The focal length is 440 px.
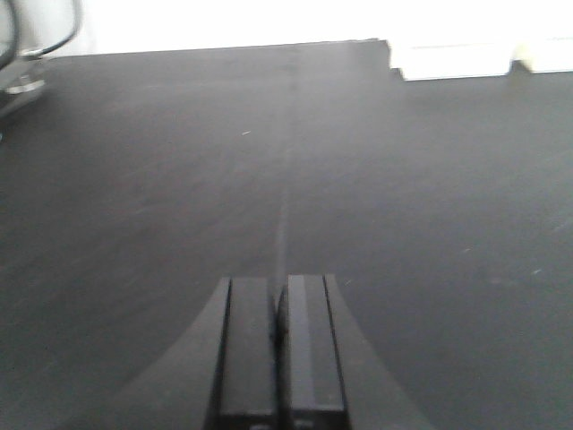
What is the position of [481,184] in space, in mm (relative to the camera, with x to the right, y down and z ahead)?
(183, -9, 395)

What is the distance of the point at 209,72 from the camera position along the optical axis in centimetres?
69.6

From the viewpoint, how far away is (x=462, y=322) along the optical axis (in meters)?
0.28

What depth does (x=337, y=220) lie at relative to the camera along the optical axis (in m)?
0.37

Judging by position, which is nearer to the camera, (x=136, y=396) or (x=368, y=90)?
(x=136, y=396)

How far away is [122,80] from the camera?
0.69 meters

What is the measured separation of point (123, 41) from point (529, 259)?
741 millimetres

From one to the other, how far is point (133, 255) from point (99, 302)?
1.91 inches

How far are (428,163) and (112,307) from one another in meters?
0.31

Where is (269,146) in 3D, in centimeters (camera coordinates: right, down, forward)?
(-0.7, -5.3, 48.3)

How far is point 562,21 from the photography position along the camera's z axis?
0.59m

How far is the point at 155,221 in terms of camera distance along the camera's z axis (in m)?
0.39

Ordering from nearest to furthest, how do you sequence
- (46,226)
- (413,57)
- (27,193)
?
(46,226) → (27,193) → (413,57)

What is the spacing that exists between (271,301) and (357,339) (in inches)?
0.88

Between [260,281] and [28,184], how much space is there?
0.43m

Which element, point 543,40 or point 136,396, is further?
point 543,40

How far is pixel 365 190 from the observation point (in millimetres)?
403

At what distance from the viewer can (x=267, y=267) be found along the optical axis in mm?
331

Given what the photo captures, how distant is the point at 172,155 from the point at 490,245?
1.058 ft

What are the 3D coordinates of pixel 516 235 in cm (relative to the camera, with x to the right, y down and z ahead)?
(18.3, 3.1, 33.9)

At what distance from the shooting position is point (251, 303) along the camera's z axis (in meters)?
0.10

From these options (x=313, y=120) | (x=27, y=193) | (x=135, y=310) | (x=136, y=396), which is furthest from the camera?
(x=313, y=120)

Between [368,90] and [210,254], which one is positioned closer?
[210,254]
